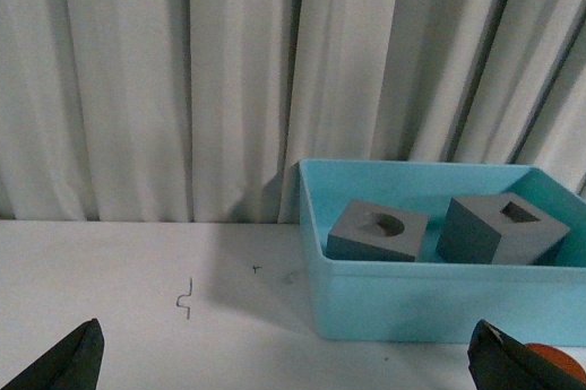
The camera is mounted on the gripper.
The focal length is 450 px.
| fingers to the box at (x=429, y=300) forward along the gripper's axis | 0.256 m |
| L/R of the box at (x=429, y=300) w.r.t. gripper | right |
